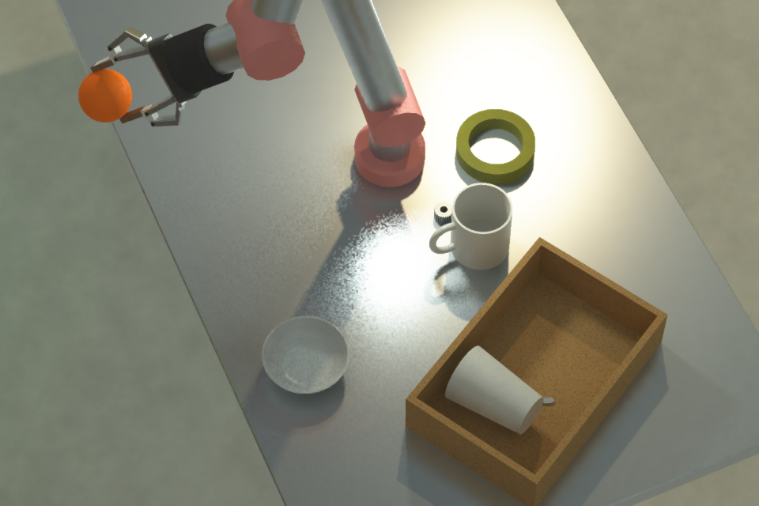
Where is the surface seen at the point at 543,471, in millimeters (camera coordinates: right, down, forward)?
(203, 270, 2664)

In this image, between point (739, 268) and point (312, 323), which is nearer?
point (312, 323)

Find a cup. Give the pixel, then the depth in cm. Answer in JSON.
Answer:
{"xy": [493, 391], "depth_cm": 272.5}

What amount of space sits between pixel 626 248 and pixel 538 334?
183 millimetres

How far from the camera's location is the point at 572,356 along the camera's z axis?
2.832 m

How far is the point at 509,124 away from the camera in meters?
3.008

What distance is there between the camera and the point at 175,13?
3135 millimetres

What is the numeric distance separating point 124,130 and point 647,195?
73.5 centimetres

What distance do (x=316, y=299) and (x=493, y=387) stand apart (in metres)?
0.297

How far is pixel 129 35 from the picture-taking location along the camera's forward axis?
2617 millimetres

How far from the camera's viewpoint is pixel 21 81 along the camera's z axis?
3.914 metres

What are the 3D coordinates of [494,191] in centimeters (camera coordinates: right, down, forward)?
(15.3, -8.2, 287.5)

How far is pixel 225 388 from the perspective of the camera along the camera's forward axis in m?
3.582

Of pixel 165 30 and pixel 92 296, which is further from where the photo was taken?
pixel 92 296

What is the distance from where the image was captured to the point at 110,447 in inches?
138.80

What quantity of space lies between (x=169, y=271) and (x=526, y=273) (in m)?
1.017

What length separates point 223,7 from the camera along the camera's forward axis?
10.306 ft

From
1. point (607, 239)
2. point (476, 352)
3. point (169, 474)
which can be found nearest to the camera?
point (476, 352)
